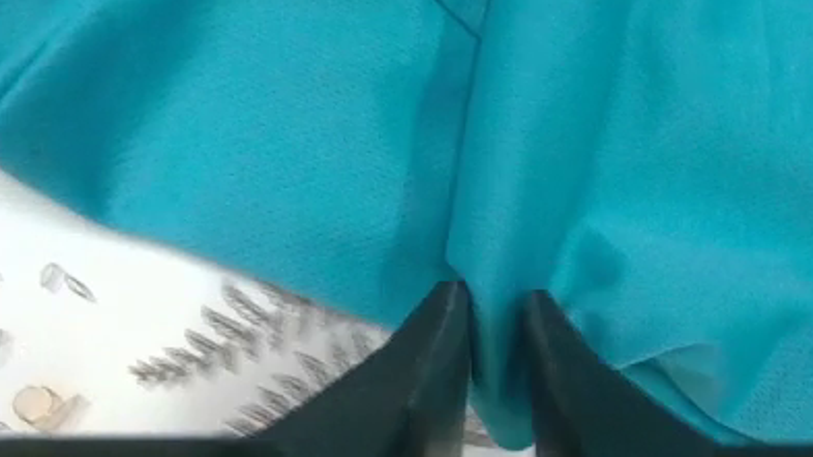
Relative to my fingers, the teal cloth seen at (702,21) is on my right.
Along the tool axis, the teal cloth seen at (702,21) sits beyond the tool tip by 0.056 meters.
